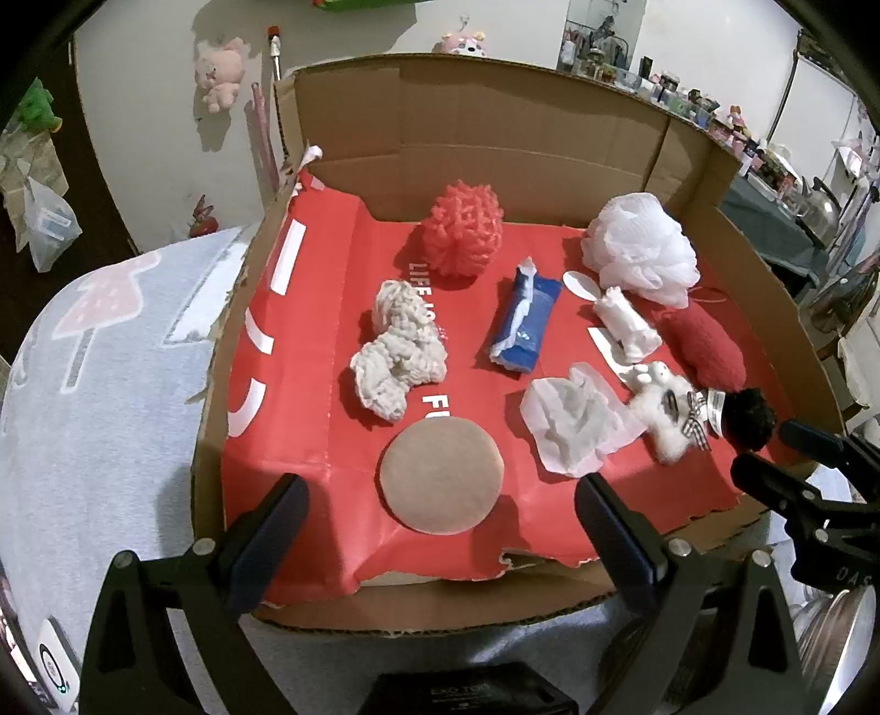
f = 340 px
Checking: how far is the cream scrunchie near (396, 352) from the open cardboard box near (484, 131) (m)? 0.175 metres
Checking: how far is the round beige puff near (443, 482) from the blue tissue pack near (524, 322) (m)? 0.094 metres
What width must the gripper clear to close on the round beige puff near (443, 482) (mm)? 53 millimetres
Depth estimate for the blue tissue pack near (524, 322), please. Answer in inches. 6.9 inches
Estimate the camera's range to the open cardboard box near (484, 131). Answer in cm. 18.7 centimetres
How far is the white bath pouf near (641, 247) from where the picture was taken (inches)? 7.3 inches
